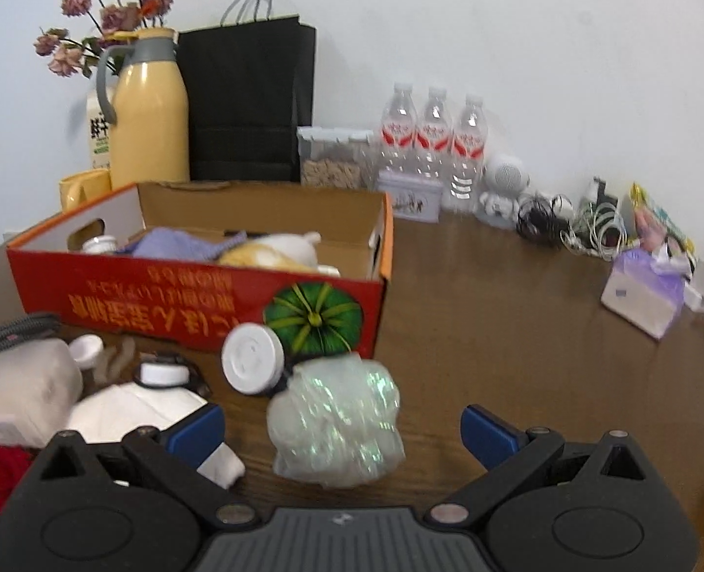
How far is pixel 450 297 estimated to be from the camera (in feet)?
1.118

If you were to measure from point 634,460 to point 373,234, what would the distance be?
1.205 ft

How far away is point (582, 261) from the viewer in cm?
51.5

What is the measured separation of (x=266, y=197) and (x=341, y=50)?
385 millimetres

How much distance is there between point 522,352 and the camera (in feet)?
0.888

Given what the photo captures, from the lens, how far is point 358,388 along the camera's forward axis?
124mm

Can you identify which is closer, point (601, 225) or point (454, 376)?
point (454, 376)

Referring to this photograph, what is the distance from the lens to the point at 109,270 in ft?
0.677

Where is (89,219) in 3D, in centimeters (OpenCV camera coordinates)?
(-28.6, -8.1, 32.1)

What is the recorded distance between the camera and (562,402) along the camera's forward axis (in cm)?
21.8

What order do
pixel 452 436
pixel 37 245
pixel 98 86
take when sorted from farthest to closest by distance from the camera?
pixel 98 86 → pixel 37 245 → pixel 452 436

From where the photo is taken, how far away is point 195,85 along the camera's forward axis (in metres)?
0.539

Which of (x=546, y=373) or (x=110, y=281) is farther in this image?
(x=546, y=373)

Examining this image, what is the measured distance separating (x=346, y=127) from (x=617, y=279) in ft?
1.707

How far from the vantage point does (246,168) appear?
0.586m

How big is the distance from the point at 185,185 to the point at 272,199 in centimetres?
11.6

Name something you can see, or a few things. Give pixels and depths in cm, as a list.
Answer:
- brown wooden table [515,320]: 31.5 cm
- open red cardboard box [187,301]: 21.1 cm

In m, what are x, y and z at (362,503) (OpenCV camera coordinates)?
(0.005, 0.101, 0.148)
